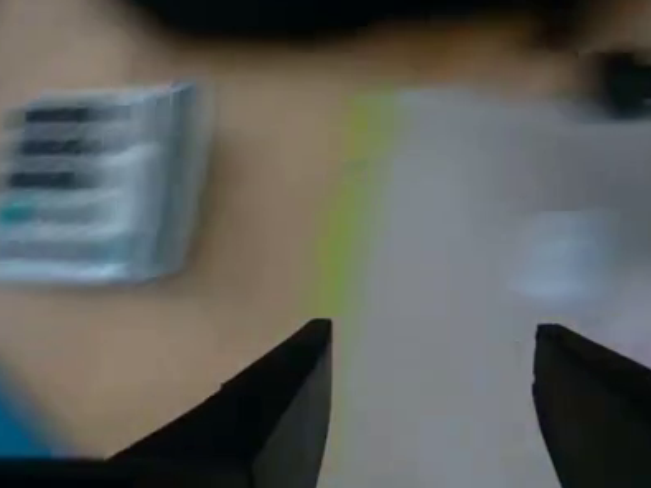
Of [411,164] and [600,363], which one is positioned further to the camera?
[411,164]

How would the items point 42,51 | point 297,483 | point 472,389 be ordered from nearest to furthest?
point 297,483 < point 472,389 < point 42,51

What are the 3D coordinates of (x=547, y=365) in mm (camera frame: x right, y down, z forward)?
(38, 21, 89)

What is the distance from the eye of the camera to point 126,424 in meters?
0.315

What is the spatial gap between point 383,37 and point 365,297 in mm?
174

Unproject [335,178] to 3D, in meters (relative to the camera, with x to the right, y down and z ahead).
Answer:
(0.007, -0.040, 0.334)

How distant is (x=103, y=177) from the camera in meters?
0.306

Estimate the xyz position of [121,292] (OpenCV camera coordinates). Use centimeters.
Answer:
(-12.3, 3.0, 33.5)

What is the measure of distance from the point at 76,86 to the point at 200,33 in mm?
93

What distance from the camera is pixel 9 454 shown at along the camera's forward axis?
0.318 metres

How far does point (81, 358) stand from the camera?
328 mm

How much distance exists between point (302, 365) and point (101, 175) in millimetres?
261

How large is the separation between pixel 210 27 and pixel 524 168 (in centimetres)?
21.9

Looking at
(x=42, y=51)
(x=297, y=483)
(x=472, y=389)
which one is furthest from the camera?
(x=42, y=51)

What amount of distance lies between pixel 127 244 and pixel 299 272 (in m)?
0.096

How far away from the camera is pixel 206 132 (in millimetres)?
353

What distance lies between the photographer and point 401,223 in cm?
32.2

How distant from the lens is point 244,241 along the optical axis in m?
0.332

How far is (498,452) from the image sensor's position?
28.5 centimetres

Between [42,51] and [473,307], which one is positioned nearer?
[473,307]

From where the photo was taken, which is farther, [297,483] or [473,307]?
[473,307]

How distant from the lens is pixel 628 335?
29.0 cm

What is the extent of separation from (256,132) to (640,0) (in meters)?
0.267
